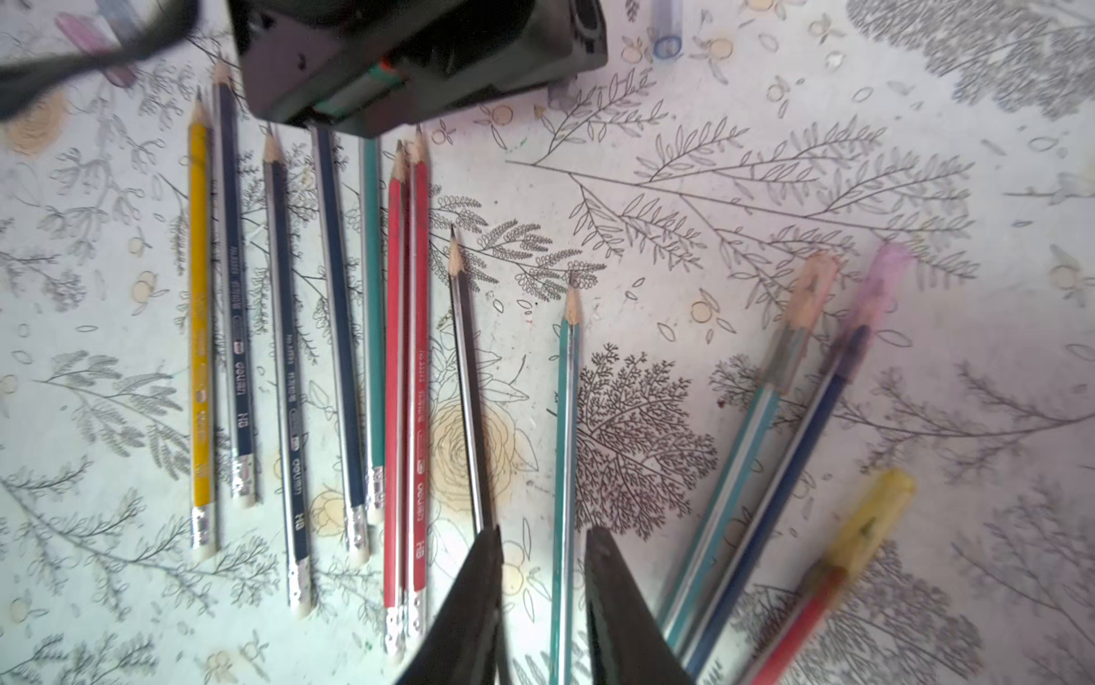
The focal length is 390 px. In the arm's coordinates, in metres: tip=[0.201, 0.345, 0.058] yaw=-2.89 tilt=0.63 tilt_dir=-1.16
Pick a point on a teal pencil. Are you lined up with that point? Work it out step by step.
Teal pencil: pixel (565, 444)
Going straight down, the gripper lands at: (557, 508)
Offset right in the image ≈ 0.003 m
Offset up in the image ≈ 0.022 m
Image right, in the arm's axes = (cos(yaw), sin(yaw)) = (cos(-2.89), sin(-2.89)) = (-0.969, -0.249)
Image up, in the arm's axes = (-sin(yaw), cos(yaw)) = (0.249, -0.969)
Move = offset right · image right + offset up · image up = 0.003 · (-0.969, -0.249) + 0.022 · (0.249, -0.969) = (0.003, -0.022) m
Goal = tip + move = (0.201, 0.345) + (0.003, -0.022) = (0.204, 0.323) m
Distance to move = √(0.003² + (-0.022)²) = 0.022 m
Lined up (within 0.02 m)? 0.022 ≥ 0.02, so no
